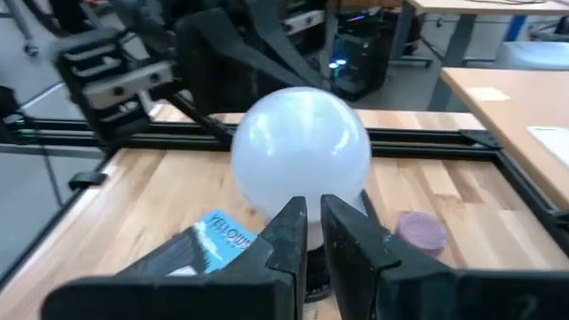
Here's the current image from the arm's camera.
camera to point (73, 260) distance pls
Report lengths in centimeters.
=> ~38.7 cm
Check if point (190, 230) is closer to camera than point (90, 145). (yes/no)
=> yes
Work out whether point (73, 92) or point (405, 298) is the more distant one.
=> point (73, 92)
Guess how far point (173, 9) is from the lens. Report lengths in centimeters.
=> ~17.5 cm
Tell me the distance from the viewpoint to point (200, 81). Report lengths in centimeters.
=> ~17.5 cm
